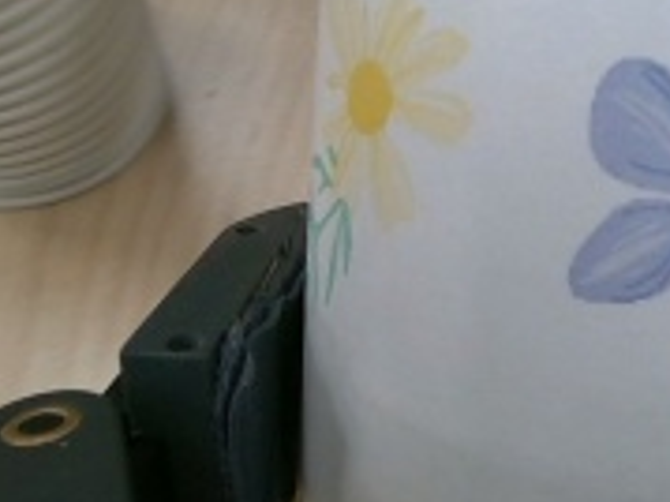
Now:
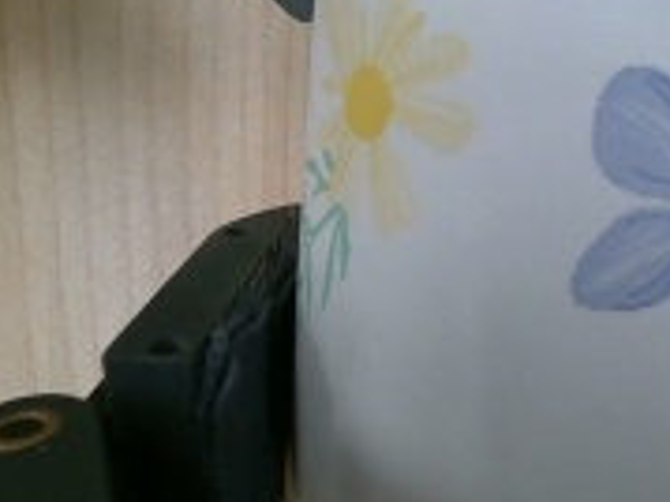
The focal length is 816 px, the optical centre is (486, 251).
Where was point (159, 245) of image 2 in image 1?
hidden
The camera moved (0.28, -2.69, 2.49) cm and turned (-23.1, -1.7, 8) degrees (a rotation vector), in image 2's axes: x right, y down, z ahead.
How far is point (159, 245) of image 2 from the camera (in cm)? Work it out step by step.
Match in image 1: hidden, so can't triangulate
Depth ≈ 16.9 cm
